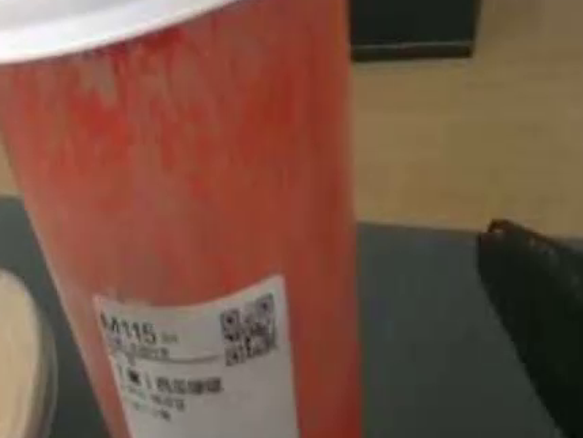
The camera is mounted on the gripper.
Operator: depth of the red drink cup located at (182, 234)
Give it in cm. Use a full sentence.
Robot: The camera sees the red drink cup located at (182, 234) at a depth of 12 cm.
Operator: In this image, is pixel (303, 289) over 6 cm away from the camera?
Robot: yes
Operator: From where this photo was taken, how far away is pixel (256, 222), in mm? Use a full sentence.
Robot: In camera coordinates, pixel (256, 222) has a depth of 121 mm.
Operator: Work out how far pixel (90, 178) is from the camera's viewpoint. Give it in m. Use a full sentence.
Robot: The camera sees pixel (90, 178) at a depth of 0.11 m.
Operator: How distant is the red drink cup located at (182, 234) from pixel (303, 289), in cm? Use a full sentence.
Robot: The segment joining pixel (303, 289) and the red drink cup located at (182, 234) has a length of 3 cm.
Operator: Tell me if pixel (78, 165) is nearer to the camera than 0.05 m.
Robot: no
